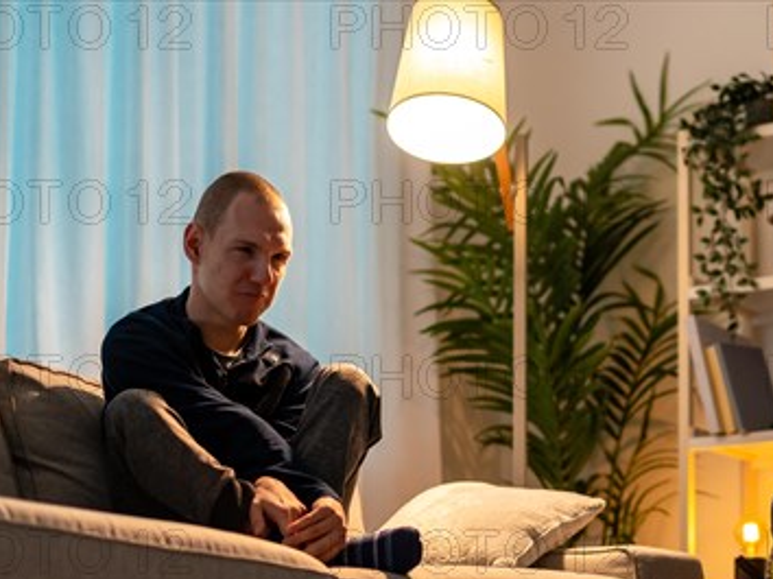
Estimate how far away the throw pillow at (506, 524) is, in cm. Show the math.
Opposite edges: (387, 520), (588, 526)
Real span: about 34.7 cm
Apparent span = sqrt((588 - 387)^2 + (526 - 520)^2) = 201 px
Focal length: about 1850 px
Depth = focal length * real span / apparent span = 1850 * 34.7 / 201 = 319.4 cm
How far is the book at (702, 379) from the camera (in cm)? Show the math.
Opposite edges: (709, 320), (709, 433)
Real span: about 26.6 cm
Apparent span = 433 - 320 = 113 px
Depth = focal length * real span / apparent span = 1850 * 26.6 / 113 = 435.5 cm
